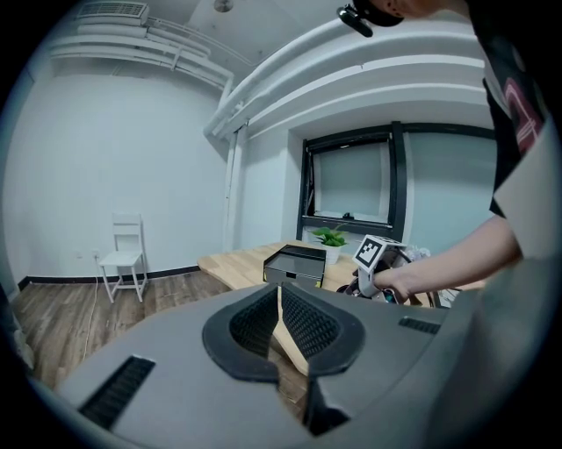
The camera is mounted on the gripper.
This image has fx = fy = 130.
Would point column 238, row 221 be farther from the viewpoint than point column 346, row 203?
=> Yep.
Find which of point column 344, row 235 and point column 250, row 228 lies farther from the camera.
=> Point column 250, row 228.
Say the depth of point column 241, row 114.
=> 1.17 metres.
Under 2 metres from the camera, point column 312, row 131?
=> Yep.
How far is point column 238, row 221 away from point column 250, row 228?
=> 0.22 metres.
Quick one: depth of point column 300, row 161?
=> 1.36 metres.
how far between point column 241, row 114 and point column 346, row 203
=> 1.46 metres.
